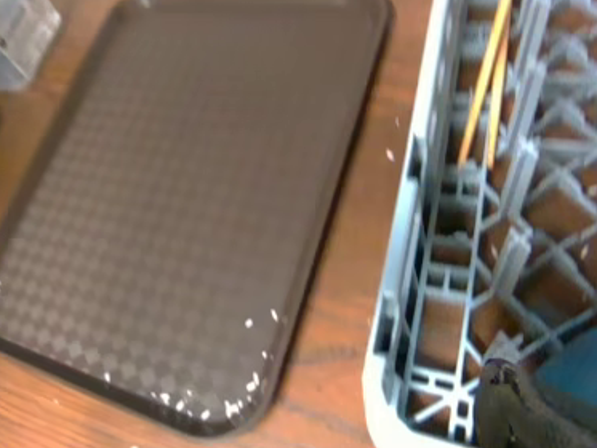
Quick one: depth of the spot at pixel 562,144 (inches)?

14.6 in

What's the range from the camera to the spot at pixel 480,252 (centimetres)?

35.8 cm

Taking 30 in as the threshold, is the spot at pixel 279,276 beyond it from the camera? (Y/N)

N

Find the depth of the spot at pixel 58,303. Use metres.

0.413 m

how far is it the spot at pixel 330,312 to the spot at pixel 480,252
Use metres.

0.104 m

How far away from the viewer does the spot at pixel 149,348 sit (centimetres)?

38.1 cm

